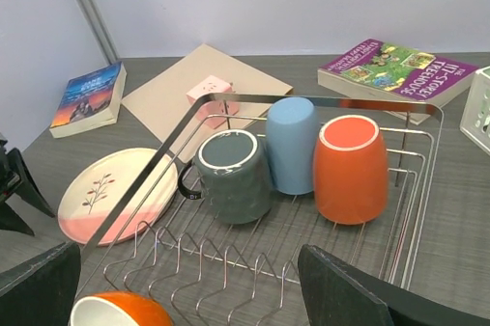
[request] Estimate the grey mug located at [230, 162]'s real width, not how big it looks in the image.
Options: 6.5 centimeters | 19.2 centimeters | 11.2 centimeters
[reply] 11.2 centimeters
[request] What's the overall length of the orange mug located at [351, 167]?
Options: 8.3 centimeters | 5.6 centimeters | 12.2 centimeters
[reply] 12.2 centimeters
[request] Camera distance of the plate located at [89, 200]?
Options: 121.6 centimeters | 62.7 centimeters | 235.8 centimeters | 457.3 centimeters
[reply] 62.7 centimeters
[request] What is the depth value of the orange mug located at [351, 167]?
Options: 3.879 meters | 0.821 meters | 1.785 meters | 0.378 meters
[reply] 0.378 meters
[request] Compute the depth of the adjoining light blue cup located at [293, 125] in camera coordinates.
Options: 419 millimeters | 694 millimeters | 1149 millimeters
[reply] 419 millimeters
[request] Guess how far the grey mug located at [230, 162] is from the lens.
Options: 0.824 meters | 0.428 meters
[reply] 0.428 meters
